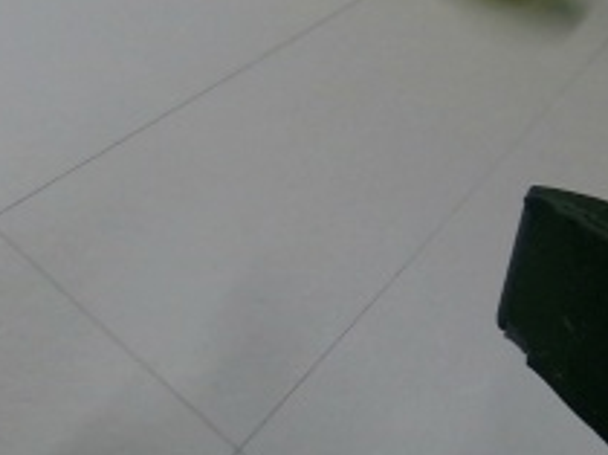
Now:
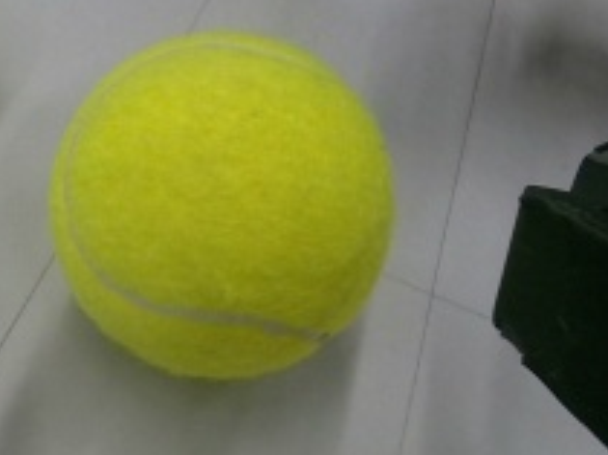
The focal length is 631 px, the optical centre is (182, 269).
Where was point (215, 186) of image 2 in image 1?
out of view
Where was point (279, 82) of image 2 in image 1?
out of view
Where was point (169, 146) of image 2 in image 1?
out of view
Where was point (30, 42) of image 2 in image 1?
out of view
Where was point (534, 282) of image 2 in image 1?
on the gripper
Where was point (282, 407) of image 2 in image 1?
[532, 31]
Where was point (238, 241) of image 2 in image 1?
out of view
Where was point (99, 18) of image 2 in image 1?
out of view
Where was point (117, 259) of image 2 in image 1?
out of view
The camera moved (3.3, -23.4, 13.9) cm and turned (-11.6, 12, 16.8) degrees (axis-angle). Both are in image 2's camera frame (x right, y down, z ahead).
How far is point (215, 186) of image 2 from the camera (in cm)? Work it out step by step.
In image 1: out of view, so can't triangulate
Estimated depth ≈ 9.6 cm
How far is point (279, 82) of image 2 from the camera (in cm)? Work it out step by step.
In image 1: out of view, so can't triangulate
Estimated depth ≈ 10.2 cm
